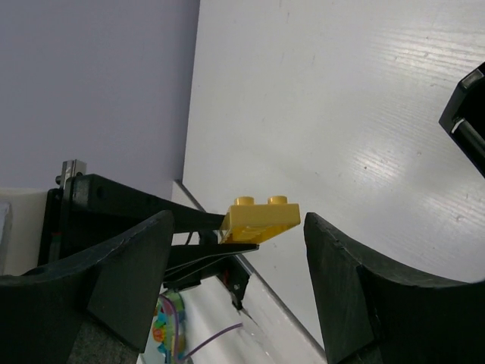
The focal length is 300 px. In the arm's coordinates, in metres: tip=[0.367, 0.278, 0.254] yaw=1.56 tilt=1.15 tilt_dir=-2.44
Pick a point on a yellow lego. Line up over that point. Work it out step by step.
Yellow lego: pixel (250, 223)
Where the gripper would land: (447, 184)
Offset right in the picture ≈ 0.022 m, after correcting for the viewing angle (in raw pixels, the point is left of the landing spot)
Offset up in the picture ≈ 0.002 m
Picture right, in the arm's axes = (cos(yaw), sin(yaw)) = (cos(1.56), sin(1.56)) = (0.011, 1.000)
Picture up, in the arm's axes = (-sin(yaw), cos(yaw)) = (-1.000, 0.011)
Move = offset right × picture right + offset up × picture up = 0.022 × (0.011, 1.000) + 0.002 × (-1.000, 0.011) = (-0.002, 0.022) m
Target = tip + move = (0.367, 0.278) + (-0.002, 0.022) = (0.365, 0.300) m
Distance to move = √((-0.002)² + 0.022²) = 0.022 m
Lined up before the move (within 0.02 m)? 0.022 ≥ 0.02, so no
